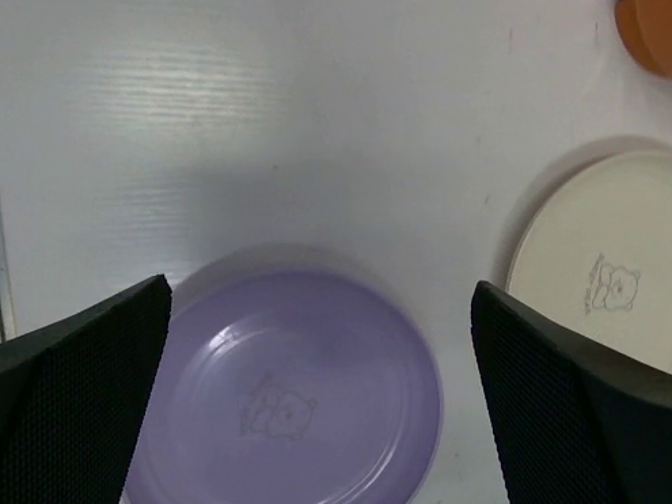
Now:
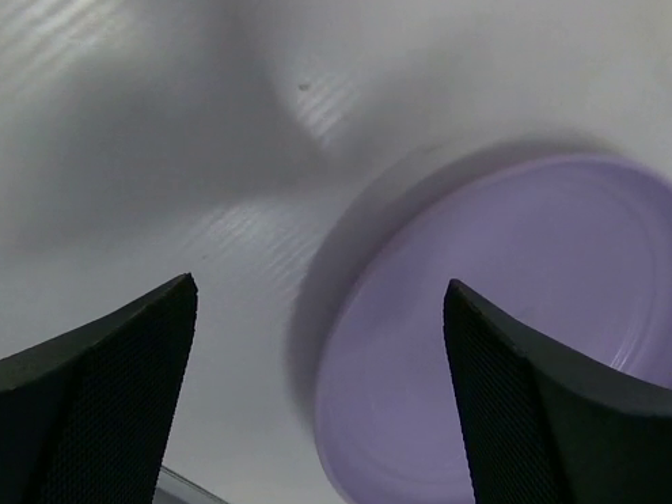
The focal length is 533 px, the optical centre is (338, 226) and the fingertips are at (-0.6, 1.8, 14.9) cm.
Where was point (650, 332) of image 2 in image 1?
[381, 484]
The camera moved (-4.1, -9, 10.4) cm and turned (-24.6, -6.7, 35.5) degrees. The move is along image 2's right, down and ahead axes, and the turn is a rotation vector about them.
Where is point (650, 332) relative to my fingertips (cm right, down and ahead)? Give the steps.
Match in image 1: (381, 484)
Lens distortion: small
Without the rotation = (381, 484) rotated by (24.6, 6.7, -35.5) degrees = (503, 169)
Parallax in y = 169 - 332 = -163 px
Pixels from centre = 169 - 226 = -57 px
Depth = (focal length * move down - pixels from centre * move ahead) / parallax = (533 * (-9) - (-57) * 10.4) / (-163) = (-4797 - (-592.8)) / (-163) = -4204.2 / (-163) = 25.8 cm
Right of the camera ~ 15.3 cm
Down from the camera ~ 5.2 cm
Offset = (right, down, depth) - fingertips = (15.3, 5.2, 25.8) - (-0.6, 1.8, 14.9) = (15.9, 3.4, 10.9) cm
Would closing now pinch that exact spot? no
